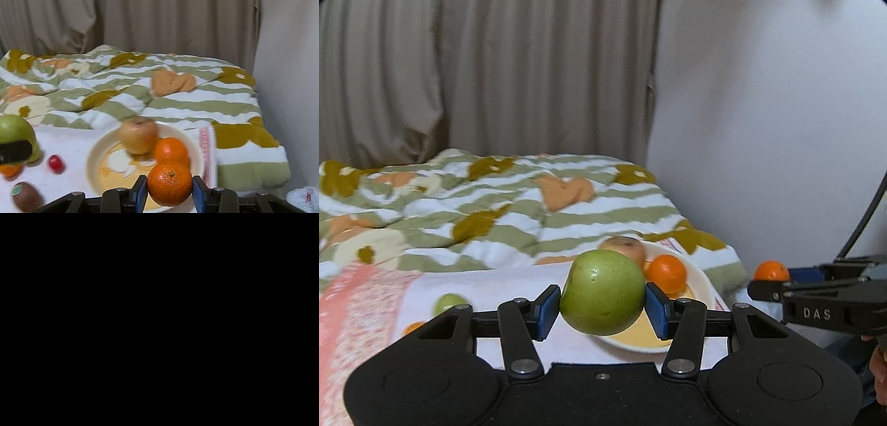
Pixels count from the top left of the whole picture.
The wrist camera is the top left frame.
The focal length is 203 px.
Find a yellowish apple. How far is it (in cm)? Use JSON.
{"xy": [138, 135], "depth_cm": 33.6}
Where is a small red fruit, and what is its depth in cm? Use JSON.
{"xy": [56, 163], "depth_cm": 33.2}
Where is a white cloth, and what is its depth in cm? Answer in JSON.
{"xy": [71, 139], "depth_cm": 41.0}
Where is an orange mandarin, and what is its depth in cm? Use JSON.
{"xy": [169, 183], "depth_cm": 13.0}
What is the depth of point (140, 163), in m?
0.357
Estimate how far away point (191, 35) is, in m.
1.295
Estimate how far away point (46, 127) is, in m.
0.456
